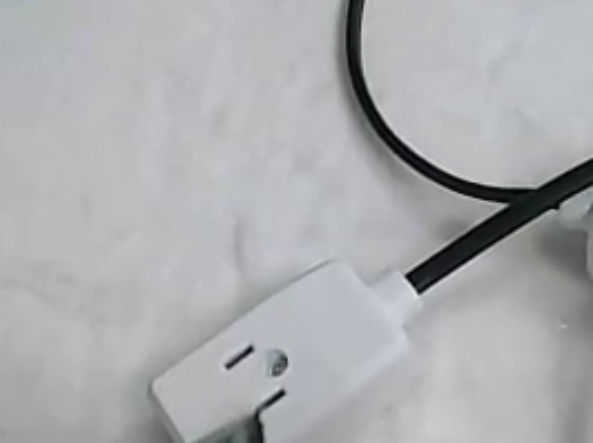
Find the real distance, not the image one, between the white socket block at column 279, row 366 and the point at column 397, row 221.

~4.6 cm.

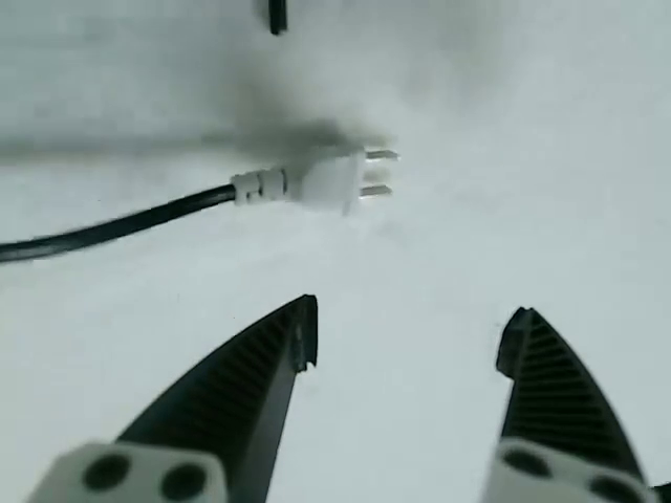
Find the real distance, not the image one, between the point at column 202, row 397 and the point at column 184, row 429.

~0.9 cm.

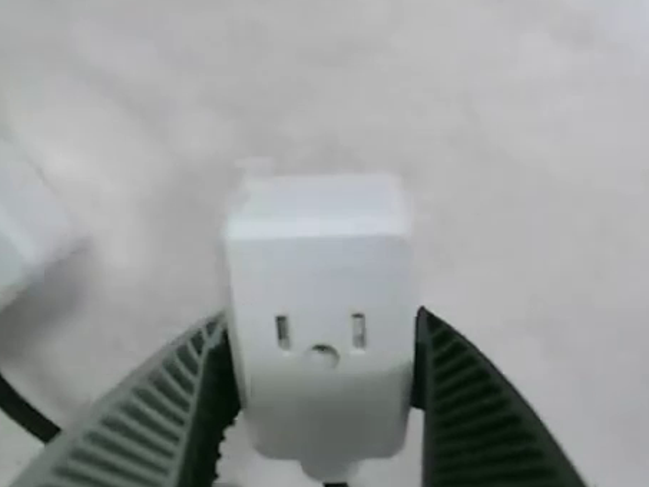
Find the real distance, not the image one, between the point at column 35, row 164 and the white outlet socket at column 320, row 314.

~6.2 cm.

